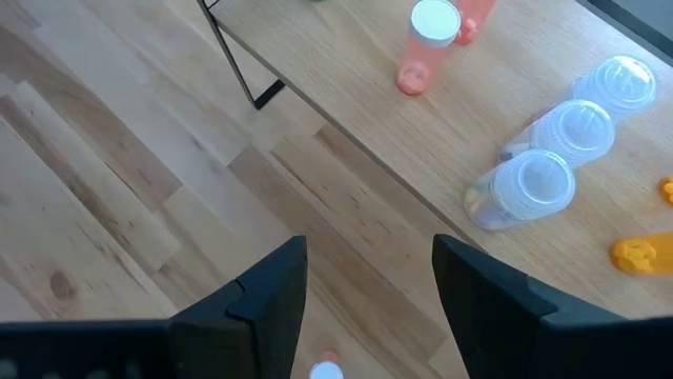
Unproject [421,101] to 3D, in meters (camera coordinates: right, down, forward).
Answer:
(0.054, -0.061, 0.234)

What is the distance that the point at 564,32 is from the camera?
0.250 metres

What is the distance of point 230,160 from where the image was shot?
1.225 feet

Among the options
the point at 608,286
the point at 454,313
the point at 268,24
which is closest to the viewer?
the point at 454,313

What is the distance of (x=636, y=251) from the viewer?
0.197m

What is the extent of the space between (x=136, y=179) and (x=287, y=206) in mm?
167

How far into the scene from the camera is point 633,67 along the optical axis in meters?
0.173

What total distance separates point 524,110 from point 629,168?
77 mm

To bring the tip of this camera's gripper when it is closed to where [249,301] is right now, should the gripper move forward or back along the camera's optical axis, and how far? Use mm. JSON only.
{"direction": "back", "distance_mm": 44}

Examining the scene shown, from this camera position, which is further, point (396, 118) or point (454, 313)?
point (396, 118)

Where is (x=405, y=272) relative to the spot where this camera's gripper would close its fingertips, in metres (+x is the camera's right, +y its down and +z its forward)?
(0.054, 0.066, 0.242)

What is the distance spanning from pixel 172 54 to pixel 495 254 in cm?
40.8

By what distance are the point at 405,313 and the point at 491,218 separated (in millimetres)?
188

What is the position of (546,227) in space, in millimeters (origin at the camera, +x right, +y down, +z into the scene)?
(128, 24, 213)

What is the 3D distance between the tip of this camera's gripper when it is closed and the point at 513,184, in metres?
0.086

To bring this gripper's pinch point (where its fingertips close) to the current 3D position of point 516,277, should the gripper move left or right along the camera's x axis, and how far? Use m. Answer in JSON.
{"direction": "right", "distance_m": 0.028}

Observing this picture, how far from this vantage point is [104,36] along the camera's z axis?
0.407 meters

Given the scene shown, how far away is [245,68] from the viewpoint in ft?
1.314

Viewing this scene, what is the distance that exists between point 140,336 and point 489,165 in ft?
0.735

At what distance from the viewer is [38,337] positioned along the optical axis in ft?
0.116

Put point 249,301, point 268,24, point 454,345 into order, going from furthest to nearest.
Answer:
point 454,345, point 268,24, point 249,301

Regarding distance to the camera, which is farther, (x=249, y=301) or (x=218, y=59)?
(x=218, y=59)

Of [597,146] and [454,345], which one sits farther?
[454,345]

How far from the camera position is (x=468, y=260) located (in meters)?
0.085

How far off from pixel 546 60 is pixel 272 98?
0.272 meters

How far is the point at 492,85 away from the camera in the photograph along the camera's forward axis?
23.9cm

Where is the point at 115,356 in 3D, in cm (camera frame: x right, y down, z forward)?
(-2.4, 1.8, 3.6)
